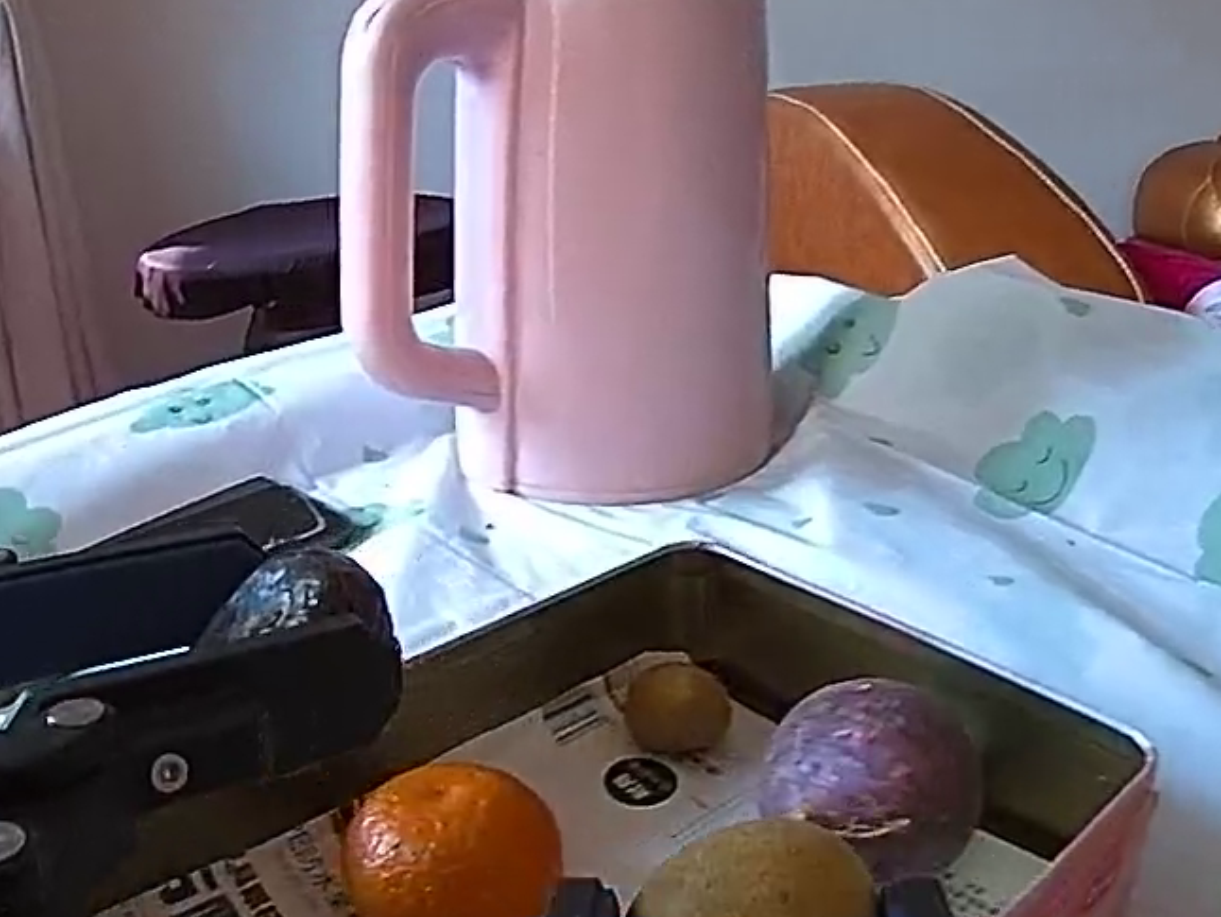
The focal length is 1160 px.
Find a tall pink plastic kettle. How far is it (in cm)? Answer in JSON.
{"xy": [611, 222], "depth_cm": 41.3}
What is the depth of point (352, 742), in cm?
15.0
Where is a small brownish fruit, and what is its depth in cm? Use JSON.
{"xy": [681, 708], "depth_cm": 30.1}
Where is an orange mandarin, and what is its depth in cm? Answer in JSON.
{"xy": [450, 859], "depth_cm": 22.6}
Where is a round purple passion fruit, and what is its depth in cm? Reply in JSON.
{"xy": [876, 779], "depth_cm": 23.8}
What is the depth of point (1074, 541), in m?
0.429
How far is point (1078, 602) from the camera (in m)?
0.367
